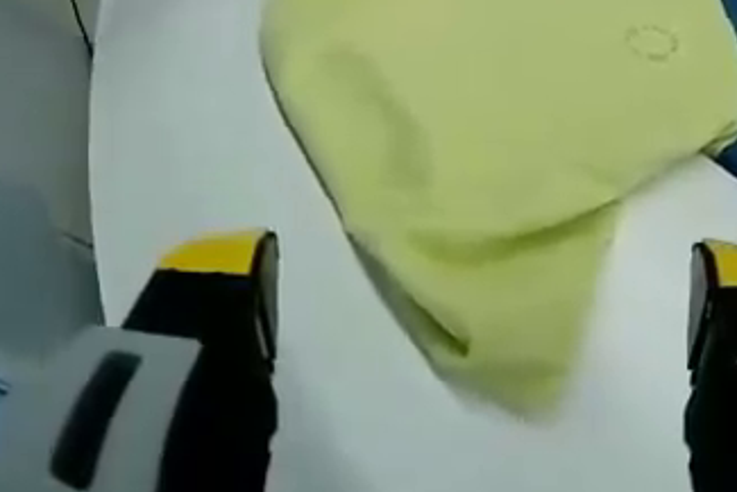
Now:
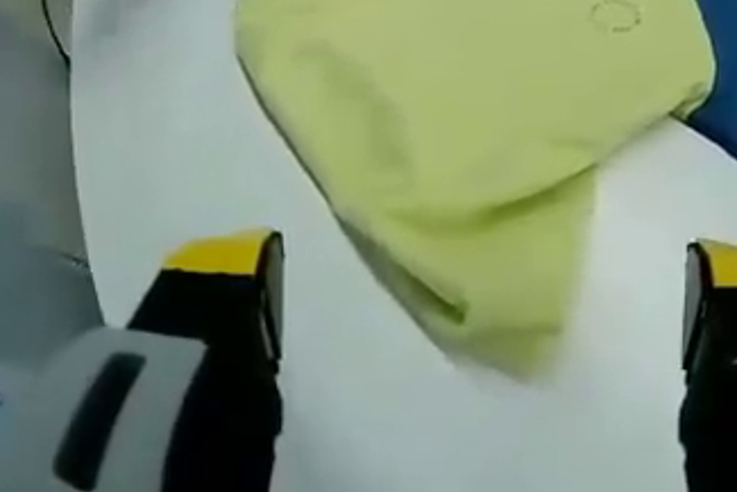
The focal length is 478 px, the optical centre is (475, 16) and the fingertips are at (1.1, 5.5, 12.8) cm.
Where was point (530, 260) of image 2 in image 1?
[541, 296]
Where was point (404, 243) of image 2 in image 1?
[413, 268]
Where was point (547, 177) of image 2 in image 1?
[567, 210]
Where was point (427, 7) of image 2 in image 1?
[458, 22]
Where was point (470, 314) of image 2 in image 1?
[474, 348]
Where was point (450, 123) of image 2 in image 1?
[471, 145]
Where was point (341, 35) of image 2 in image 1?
[367, 44]
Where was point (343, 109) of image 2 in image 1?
[363, 123]
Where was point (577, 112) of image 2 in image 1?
[603, 140]
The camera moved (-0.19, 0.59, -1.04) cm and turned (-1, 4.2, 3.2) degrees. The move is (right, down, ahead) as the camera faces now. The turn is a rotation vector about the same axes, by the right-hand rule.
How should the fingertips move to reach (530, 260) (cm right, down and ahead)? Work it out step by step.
Same point in image 1: (541, 296)
Lens distortion: too large to triangulate
Depth ≈ 18.4 cm
Right of the camera ≈ 2.3 cm
Down from the camera ≈ 10.4 cm
Offset = (right, down, depth) - fingertips = (2.3, 10.4, 18.4) - (1.1, 5.5, 12.8) = (1.2, 4.9, 5.6) cm
Between the fingers? no
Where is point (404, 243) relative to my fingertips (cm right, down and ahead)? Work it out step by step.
Same point in image 1: (413, 268)
Lens distortion: too large to triangulate
Depth ≈ 18.7 cm
Right of the camera ≈ -3.0 cm
Down from the camera ≈ 9.7 cm
Offset = (right, down, depth) - fingertips = (-3.0, 9.7, 18.7) - (1.1, 5.5, 12.8) = (-4.1, 4.2, 5.9) cm
Between the fingers? no
